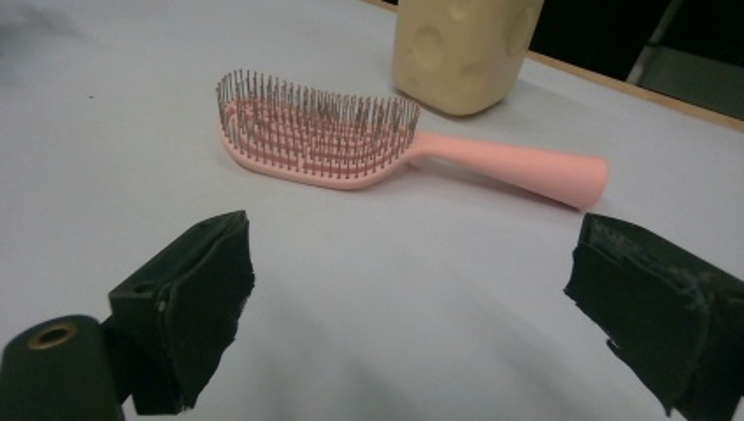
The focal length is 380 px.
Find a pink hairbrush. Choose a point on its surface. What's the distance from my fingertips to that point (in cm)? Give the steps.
Where the fingertips would meet: at (401, 232), depth ≈ 11.2 cm
Pink hairbrush: at (311, 135), depth ≈ 23.2 cm
Forward = object depth − fingertip depth = 23.2 − 11.2 = 12.0 cm
Right of the fingertips ≈ -4.5 cm
Down from the fingertips ≈ -5.2 cm
Distance = √(forward² + right² + down²) = √(12.0² + (-4.5)² + (-5.2)²) = 13.8 cm
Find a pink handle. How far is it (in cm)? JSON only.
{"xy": [564, 176], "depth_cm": 20.7}
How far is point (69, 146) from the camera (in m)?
0.222
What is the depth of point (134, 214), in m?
0.187
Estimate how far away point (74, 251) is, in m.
0.167
